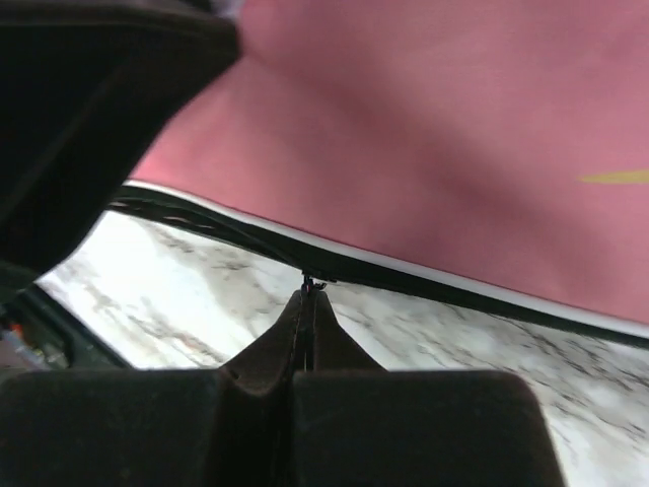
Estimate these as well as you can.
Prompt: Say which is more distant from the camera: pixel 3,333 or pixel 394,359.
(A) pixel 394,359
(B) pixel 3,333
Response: B

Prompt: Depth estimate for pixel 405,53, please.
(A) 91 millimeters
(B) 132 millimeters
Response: A

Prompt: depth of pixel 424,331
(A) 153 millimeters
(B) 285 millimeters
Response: A

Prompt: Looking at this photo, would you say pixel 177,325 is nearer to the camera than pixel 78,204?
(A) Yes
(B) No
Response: B

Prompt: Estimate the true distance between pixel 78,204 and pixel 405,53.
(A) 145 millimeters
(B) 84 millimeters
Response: B

